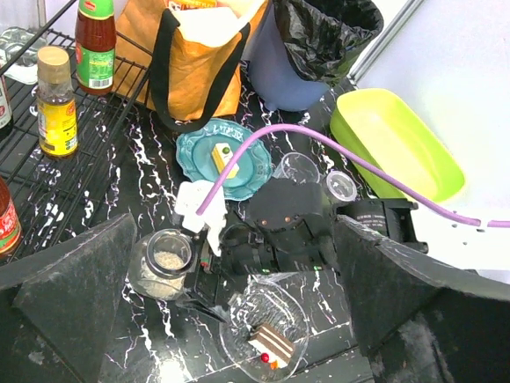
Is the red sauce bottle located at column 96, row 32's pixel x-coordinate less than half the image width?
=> yes
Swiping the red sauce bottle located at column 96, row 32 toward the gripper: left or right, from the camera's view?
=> right
